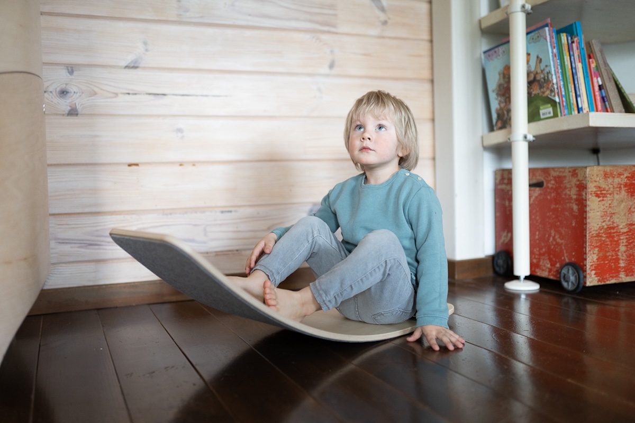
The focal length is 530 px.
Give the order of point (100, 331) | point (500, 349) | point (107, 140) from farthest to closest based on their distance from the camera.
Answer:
point (107, 140) > point (100, 331) > point (500, 349)

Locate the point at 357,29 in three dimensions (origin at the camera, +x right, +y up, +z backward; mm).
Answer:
(129, 591, -1703)

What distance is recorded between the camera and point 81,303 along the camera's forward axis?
1435 millimetres

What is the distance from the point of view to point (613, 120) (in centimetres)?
135

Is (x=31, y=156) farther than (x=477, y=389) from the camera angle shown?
Yes

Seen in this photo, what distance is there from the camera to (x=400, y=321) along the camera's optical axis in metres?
1.13

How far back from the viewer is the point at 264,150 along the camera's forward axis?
5.27ft

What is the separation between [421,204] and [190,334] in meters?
0.57

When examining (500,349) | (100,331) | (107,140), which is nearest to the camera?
(500,349)

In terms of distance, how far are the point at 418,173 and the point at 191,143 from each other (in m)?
0.76

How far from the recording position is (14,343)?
3.66 ft

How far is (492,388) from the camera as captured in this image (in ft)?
2.55

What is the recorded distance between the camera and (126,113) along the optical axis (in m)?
1.47

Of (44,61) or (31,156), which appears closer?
(31,156)

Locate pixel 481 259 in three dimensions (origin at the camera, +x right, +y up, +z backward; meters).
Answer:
(0.55, -0.16, -1.76)

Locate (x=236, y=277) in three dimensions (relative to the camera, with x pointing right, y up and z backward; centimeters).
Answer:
(-16, -13, -105)

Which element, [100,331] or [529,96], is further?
[529,96]

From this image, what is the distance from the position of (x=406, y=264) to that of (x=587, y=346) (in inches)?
14.2

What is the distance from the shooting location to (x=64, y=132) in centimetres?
141

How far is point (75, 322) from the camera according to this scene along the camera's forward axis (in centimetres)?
129

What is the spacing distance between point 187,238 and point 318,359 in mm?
737

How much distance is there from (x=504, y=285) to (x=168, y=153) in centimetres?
106

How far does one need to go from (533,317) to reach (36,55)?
128cm
